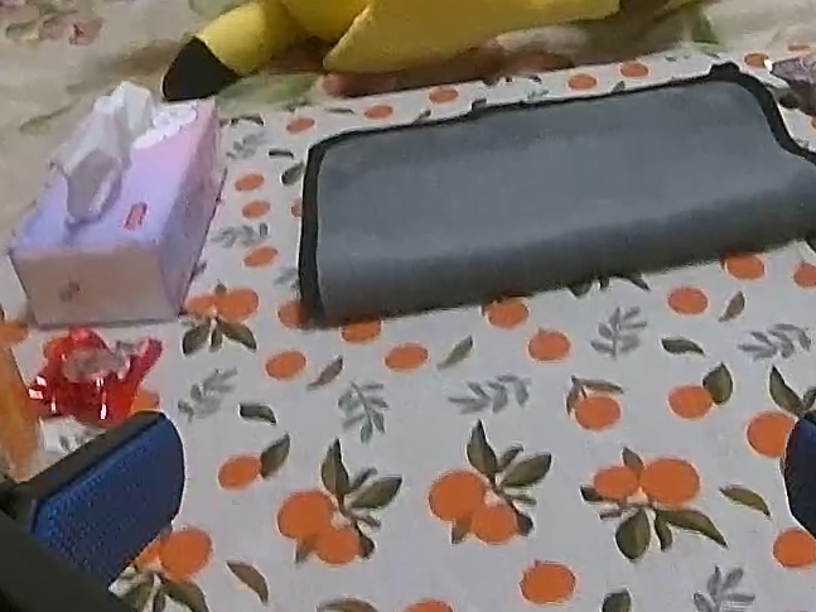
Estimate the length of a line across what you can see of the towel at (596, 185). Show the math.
True span ≈ 30.8 cm
Edge pixels: (300, 236), (810, 149)
Span in pixels = √((810 - 300)² + (236 - 149)²) = 517 px
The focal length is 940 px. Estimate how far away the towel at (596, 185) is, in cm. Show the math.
Distance from the camera = focal length × true span / span in pixels = 940 × 30.8 / 517 = 56.0 cm
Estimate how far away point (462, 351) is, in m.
0.46
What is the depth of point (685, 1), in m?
0.81
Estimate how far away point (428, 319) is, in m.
0.48
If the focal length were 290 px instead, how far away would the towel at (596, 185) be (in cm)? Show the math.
Distance from the camera = focal length × true span / span in pixels = 290 × 30.8 / 517 = 17.3 cm
